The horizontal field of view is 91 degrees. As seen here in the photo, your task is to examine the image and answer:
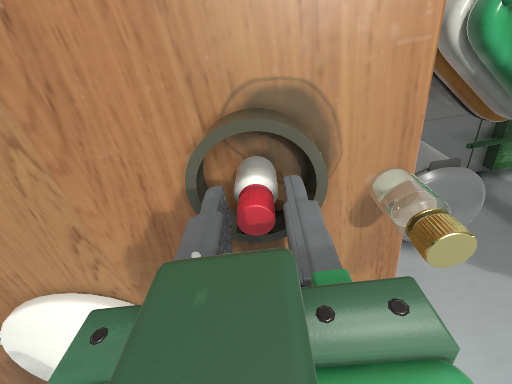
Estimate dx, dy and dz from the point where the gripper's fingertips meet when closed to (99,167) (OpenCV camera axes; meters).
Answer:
(-0.113, -0.023, 0.022)

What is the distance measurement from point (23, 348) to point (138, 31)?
337mm

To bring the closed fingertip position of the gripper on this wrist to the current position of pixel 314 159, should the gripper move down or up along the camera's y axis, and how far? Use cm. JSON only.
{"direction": "up", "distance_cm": 2.4}

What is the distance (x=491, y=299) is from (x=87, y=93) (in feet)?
2.783

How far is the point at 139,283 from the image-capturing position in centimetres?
24.6

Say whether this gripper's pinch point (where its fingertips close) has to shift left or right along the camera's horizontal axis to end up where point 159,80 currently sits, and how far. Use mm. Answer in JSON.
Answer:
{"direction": "left", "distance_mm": 58}

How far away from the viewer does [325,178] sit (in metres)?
0.157

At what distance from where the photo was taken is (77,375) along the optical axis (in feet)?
0.198

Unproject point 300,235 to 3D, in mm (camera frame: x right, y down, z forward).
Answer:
(18, 18, 104)

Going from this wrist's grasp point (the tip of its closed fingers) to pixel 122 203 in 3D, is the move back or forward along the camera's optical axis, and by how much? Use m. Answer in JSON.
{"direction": "forward", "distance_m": 0.038}

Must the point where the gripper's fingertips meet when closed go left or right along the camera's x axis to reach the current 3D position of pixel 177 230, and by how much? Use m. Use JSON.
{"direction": "left", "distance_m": 0.066}

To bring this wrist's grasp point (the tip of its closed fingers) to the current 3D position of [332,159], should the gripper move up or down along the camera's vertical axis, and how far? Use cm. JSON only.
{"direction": "up", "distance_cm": 2.8}

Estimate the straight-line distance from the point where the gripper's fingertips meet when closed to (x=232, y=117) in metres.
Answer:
0.052

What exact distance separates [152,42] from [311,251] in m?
0.139

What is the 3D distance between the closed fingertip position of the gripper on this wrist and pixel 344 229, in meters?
0.093

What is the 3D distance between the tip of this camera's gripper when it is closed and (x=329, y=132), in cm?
6.6

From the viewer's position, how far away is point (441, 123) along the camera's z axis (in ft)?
3.033

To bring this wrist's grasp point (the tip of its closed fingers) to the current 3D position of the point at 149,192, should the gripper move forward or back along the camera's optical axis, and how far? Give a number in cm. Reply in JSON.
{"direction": "forward", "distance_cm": 3.3}

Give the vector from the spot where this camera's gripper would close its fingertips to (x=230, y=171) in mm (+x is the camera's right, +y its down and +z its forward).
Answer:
(-19, -20, 23)

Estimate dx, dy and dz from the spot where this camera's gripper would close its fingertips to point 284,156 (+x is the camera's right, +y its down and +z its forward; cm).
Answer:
(2.0, -3.0, 1.7)
